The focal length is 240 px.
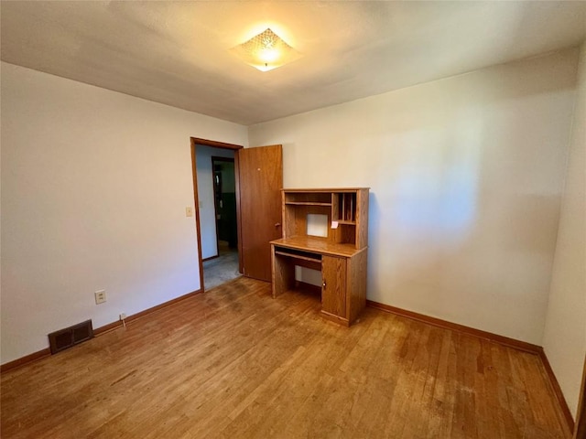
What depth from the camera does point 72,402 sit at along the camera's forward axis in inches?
62.7

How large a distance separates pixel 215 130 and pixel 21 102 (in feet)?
5.91

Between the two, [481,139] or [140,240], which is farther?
[140,240]

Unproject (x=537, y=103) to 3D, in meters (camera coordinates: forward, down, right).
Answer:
(1.82, -0.89, 1.87)

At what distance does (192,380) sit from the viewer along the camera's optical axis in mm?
1761

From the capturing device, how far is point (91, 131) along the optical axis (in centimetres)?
218

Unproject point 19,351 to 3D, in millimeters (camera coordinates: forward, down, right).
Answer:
(1904, 1061, -2191)

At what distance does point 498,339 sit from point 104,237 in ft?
12.3

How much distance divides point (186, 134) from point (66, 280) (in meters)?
1.92

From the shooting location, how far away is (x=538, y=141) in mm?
1827

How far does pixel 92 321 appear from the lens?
2275 mm

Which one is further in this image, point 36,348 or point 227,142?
point 227,142

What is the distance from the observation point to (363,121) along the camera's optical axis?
2.64 meters

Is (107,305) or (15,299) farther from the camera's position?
(107,305)

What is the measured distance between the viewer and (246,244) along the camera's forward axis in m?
3.73

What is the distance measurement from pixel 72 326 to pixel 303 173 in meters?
2.86

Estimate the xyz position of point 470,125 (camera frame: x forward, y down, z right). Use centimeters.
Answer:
(208, -82, 155)

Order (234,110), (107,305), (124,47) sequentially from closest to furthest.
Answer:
1. (124,47)
2. (107,305)
3. (234,110)

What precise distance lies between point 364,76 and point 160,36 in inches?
62.5

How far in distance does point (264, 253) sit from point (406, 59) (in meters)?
2.76

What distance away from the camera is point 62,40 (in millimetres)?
1534

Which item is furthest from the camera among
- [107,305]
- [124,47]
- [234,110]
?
[234,110]

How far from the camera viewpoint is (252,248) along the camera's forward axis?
366 cm
